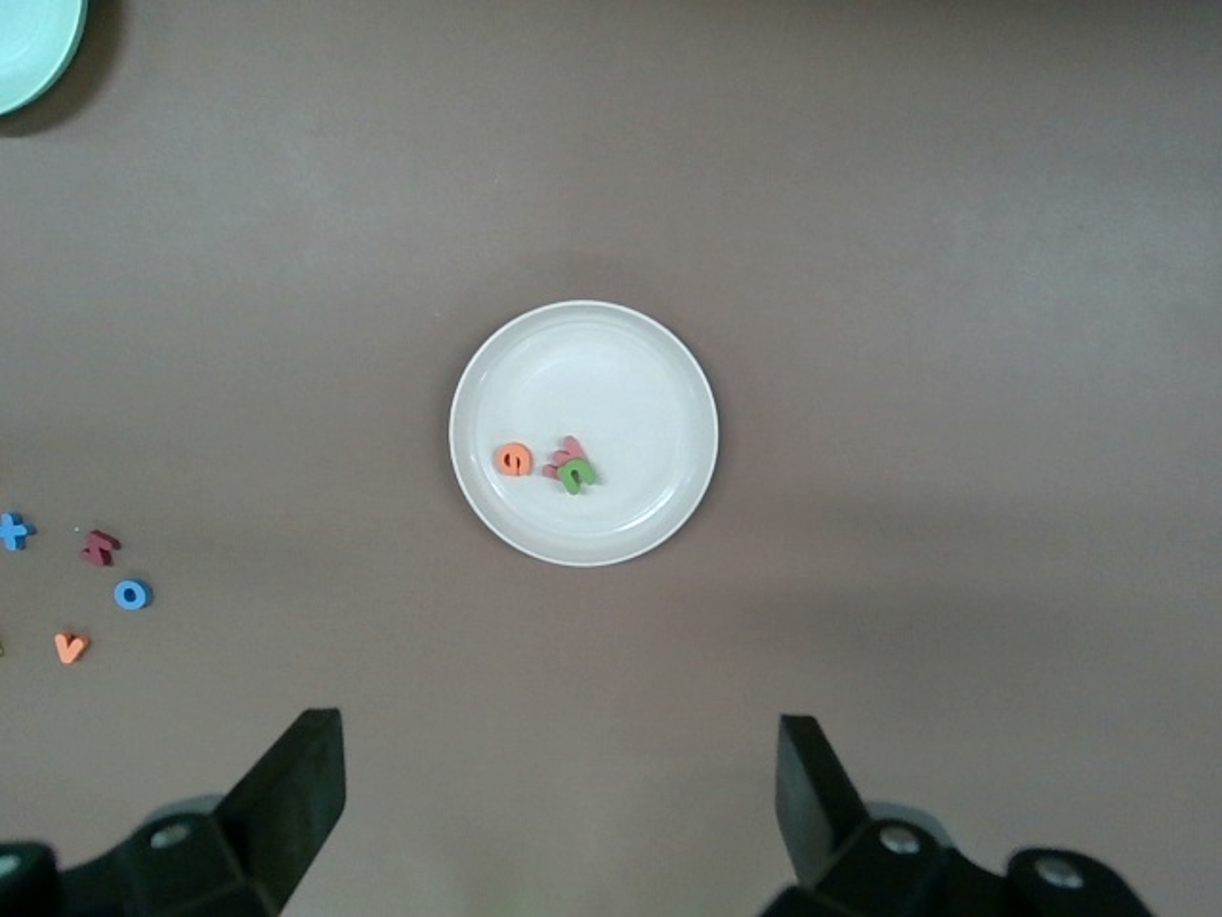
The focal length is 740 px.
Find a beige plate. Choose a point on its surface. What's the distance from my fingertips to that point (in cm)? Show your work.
Where the fingertips would meet: pixel (567, 730), depth ≈ 16.4 cm
Beige plate: pixel (631, 371), depth ≈ 55.4 cm
Ahead = object depth - fingertip depth = 55.4 - 16.4 = 39.0 cm
Right of the fingertips ≈ 2.2 cm
Down from the fingertips ≈ -12.7 cm
Total distance = √(ahead² + right² + down²) = √(39.0² + 2.2² + (-12.7)²) = 41.1 cm
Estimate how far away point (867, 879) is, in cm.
9.6
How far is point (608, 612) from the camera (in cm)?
59.8
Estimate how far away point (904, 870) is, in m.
0.098
